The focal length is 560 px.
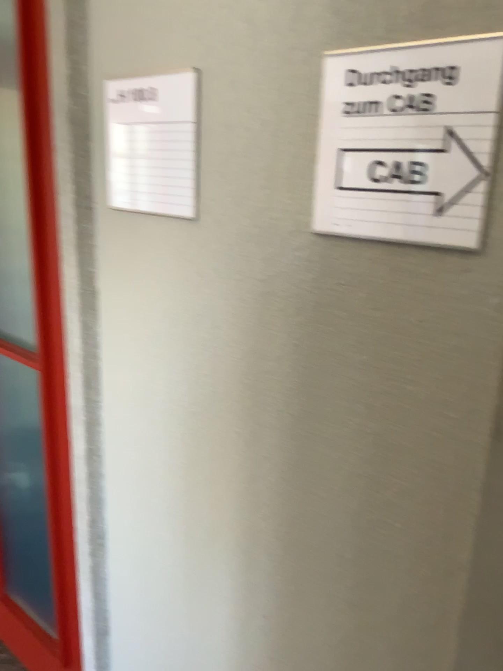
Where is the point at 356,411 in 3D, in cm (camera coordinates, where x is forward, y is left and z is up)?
(74, -14, -11)

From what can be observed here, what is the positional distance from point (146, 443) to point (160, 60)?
0.66 meters

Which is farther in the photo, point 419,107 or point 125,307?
point 125,307

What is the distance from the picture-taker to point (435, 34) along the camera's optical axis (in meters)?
0.59

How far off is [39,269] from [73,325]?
0.66 feet

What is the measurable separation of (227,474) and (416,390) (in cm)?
38

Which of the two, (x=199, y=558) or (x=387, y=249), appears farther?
(x=199, y=558)

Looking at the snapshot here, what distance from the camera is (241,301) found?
83 cm

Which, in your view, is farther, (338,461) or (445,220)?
(338,461)

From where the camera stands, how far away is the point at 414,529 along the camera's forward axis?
713mm

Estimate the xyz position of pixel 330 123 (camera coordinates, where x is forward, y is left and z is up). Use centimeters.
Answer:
(68, -10, 25)

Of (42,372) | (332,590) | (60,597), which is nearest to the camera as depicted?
(332,590)

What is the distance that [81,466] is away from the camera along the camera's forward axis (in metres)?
1.18

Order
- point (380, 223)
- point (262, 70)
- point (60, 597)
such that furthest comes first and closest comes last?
1. point (60, 597)
2. point (262, 70)
3. point (380, 223)

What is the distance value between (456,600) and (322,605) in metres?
0.23

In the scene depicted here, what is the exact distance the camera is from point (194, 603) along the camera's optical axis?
106cm

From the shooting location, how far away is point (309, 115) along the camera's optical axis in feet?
2.32

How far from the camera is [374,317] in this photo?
2.28 ft

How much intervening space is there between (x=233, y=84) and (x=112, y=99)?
27 cm

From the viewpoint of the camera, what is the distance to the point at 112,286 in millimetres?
1024

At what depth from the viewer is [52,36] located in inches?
37.6

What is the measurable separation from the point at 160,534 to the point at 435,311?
737 millimetres

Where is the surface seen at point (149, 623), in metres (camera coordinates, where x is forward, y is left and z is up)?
(1.16, 0.21, -0.62)
